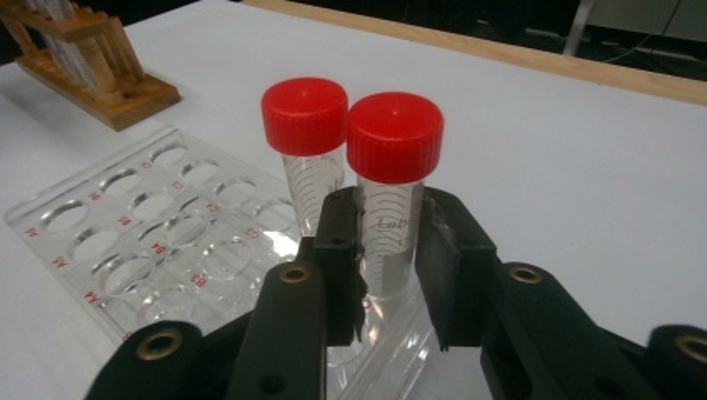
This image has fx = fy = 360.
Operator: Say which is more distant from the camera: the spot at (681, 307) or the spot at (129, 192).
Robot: The spot at (681, 307).
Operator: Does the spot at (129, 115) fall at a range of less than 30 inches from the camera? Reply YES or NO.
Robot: YES.
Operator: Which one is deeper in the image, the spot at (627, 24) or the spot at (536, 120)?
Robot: The spot at (627, 24) is farther.
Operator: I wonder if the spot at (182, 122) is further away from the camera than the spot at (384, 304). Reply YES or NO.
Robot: YES.
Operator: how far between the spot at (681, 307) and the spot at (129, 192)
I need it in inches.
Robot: Straight line: 10.2 inches.
